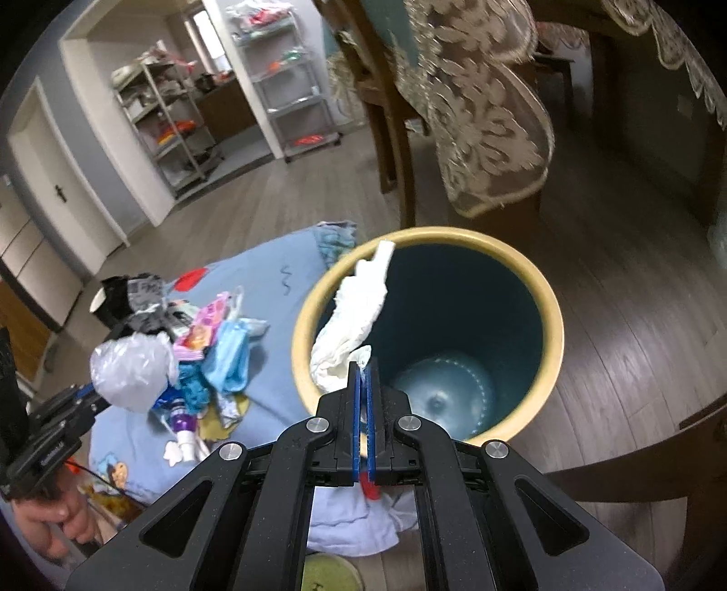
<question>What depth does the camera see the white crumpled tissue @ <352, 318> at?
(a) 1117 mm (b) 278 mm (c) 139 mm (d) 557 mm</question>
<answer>c</answer>
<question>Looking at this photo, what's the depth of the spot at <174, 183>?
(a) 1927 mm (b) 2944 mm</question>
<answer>a</answer>
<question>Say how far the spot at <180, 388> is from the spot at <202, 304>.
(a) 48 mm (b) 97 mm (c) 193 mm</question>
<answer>c</answer>
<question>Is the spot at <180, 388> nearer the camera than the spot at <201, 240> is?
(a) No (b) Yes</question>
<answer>b</answer>
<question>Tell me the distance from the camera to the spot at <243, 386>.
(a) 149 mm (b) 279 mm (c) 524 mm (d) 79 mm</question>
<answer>b</answer>
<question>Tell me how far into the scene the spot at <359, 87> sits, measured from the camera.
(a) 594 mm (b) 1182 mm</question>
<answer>a</answer>
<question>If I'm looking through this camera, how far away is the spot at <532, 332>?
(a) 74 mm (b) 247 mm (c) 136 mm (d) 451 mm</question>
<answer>b</answer>
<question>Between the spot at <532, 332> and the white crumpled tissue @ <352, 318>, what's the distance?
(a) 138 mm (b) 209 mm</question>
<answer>b</answer>
